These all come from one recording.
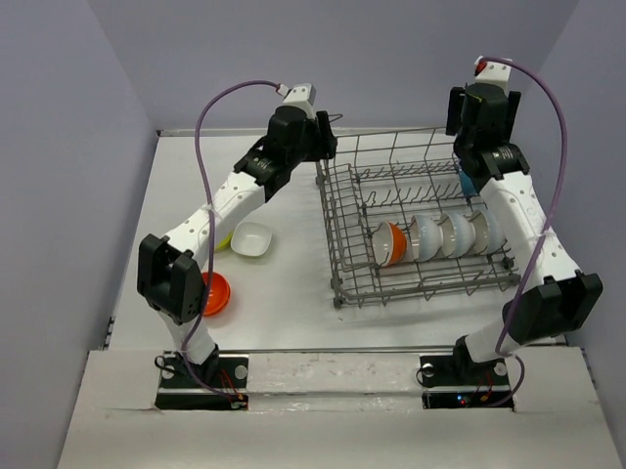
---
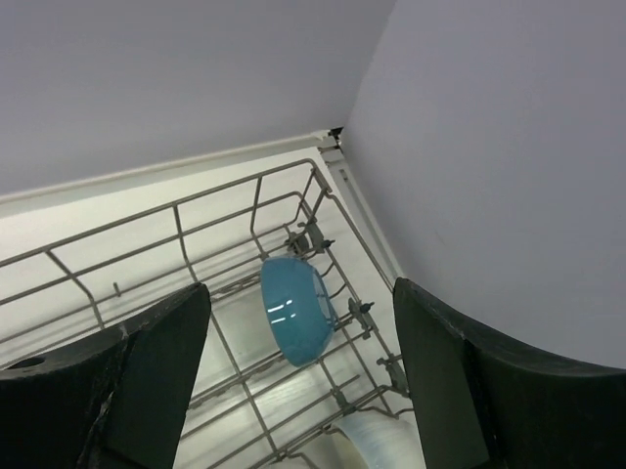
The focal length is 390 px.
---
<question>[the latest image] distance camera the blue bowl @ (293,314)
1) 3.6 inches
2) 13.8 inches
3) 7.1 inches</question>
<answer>2) 13.8 inches</answer>
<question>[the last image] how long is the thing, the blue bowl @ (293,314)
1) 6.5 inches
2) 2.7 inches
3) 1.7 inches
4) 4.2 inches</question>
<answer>4) 4.2 inches</answer>
